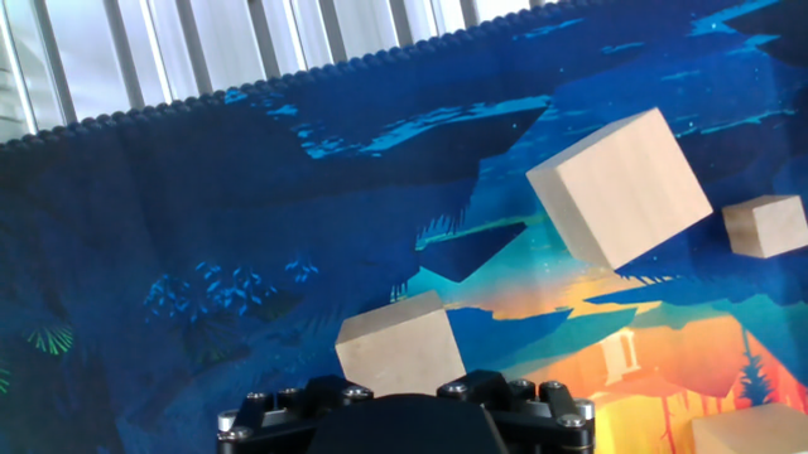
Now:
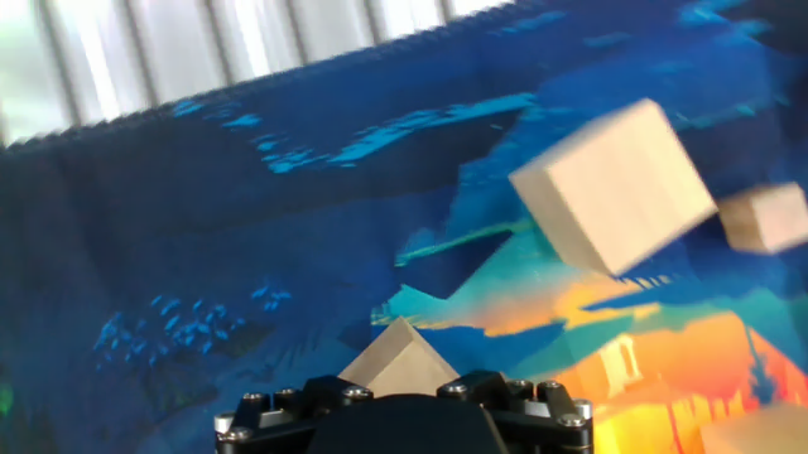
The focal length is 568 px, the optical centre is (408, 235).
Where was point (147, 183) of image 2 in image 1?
[197, 161]
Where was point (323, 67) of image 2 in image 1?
[357, 64]
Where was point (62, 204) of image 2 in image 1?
[123, 176]
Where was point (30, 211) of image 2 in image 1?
[95, 180]
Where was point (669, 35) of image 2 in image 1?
[684, 48]
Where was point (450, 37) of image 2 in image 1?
[472, 40]
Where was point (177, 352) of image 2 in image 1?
[216, 312]
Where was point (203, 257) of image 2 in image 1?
[243, 231]
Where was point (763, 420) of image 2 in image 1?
[753, 419]
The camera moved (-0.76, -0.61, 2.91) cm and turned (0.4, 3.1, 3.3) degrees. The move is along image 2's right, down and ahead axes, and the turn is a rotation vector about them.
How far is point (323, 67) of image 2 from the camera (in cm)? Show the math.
Match in image 1: (357, 64)
Lens distortion: small
Without the rotation = (357, 64) rotated by (-0.4, -3.1, -3.3) degrees = (316, 71)
Parallax in x = 316 - 323 = -7 px, too small to triangulate
Estimated depth ≈ 30.4 cm
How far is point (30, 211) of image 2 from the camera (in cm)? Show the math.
Match in image 1: (95, 180)
Lens distortion: small
Without the rotation = (95, 180) rotated by (-0.4, -3.1, -3.3) degrees = (51, 202)
Parallax in x = 51 - 30 = 21 px
Pixels from centre = 51 - 408 = -357 px
Depth = (focal length * move right - pixels from centre * move ahead) / parallax = (568 * (-0.76) - (-357) * 2.91) / 21 = (-431.68 - (-1038.87)) / 21 = 607.19 / 21 = 28.9 cm
